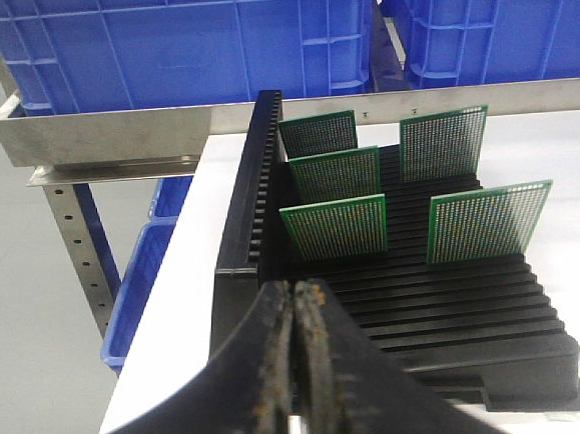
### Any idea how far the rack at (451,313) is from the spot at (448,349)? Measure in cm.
2.7 cm

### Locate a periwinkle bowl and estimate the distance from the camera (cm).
not in frame

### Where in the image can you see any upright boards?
(335,226)

